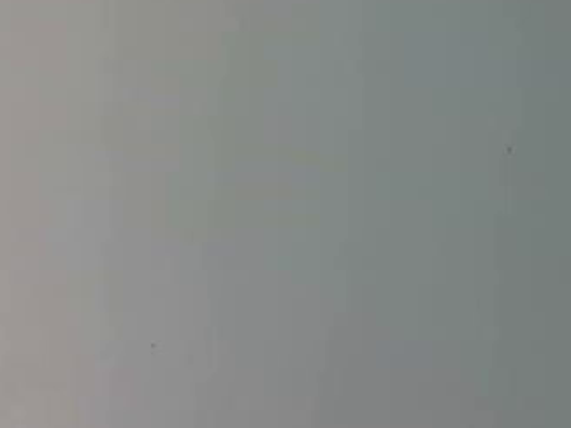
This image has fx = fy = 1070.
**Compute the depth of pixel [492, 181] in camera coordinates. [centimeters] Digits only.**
49.7

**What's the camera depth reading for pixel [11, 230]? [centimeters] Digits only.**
49.3

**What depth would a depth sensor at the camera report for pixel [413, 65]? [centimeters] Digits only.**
55.5

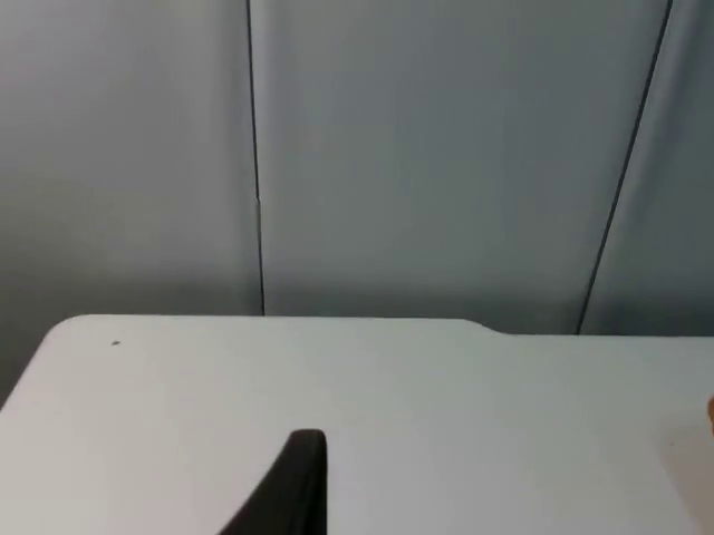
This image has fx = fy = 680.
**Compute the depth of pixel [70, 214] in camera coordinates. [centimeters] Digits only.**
74.8

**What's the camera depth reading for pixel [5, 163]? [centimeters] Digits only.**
71.4

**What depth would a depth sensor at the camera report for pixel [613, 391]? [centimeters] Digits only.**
69.2

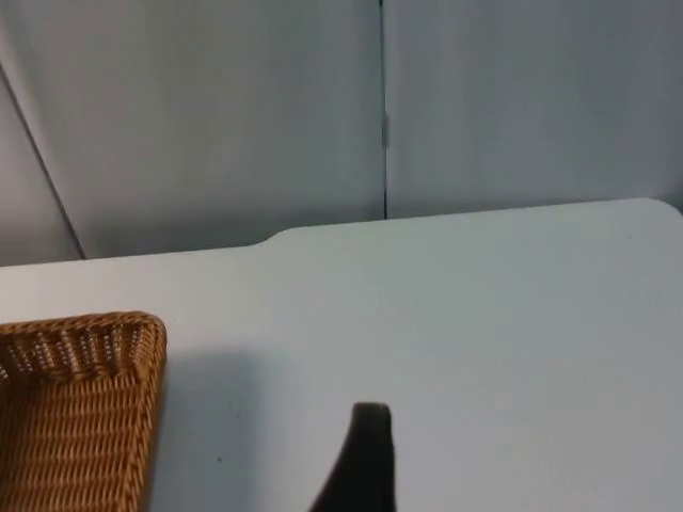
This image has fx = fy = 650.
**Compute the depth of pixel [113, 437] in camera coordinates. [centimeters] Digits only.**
58.2

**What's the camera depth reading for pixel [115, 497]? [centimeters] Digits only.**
53.8

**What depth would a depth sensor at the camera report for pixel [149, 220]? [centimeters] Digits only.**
83.0

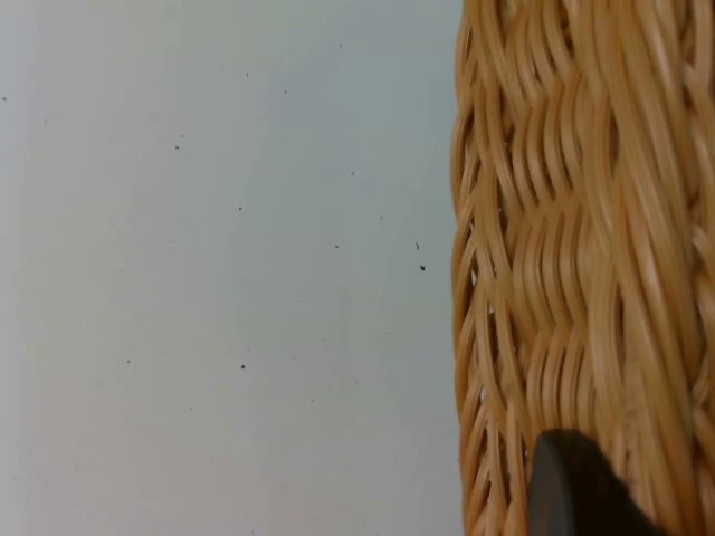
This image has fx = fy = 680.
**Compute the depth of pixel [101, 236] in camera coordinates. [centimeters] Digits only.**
25.1

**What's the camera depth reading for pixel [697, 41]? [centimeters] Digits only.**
9.8

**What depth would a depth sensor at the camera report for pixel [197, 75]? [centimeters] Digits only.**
28.1

